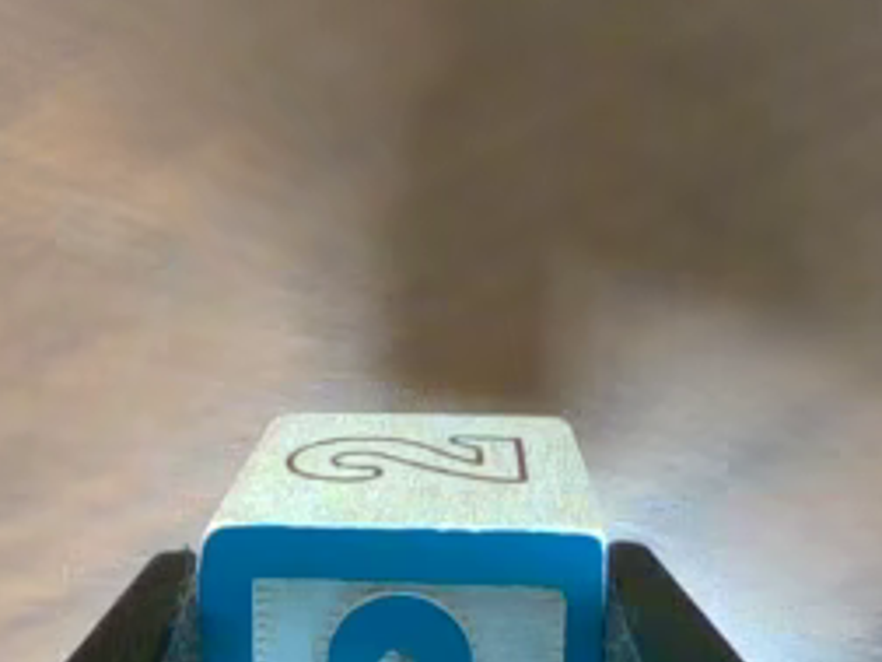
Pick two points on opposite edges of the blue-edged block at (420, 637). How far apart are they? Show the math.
Real size ≈ 2.8 cm
Endpoints: (204, 637), (600, 637)
Size in pixels = 600 − 204 = 396 px
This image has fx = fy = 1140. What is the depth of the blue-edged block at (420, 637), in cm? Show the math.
Depth = focal length × real size ÷ size in pixels = 1140 × 2.8 ÷ 396 = 8.1 cm
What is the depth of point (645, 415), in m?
0.132
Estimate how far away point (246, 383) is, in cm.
14.2
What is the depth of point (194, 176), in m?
0.141
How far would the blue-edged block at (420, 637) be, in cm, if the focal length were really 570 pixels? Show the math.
Depth = focal length × real size ÷ size in pixels = 570 × 2.8 ÷ 396 = 4.0 cm
